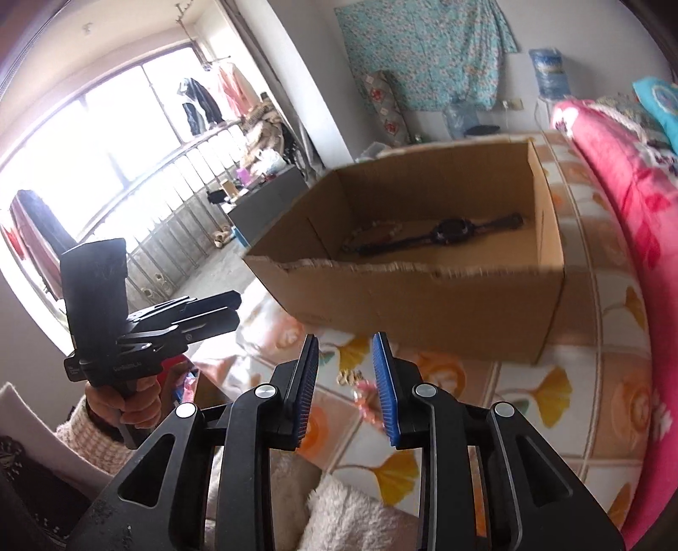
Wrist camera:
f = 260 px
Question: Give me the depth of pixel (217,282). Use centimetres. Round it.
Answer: approximately 178 centimetres

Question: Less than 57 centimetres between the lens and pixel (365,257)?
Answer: yep

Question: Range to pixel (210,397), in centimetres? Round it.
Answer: approximately 90 centimetres

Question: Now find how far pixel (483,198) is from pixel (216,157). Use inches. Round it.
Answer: approximately 110 inches

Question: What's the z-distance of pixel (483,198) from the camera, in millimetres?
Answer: approximately 305 millimetres

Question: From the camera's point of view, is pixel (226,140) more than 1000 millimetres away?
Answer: yep

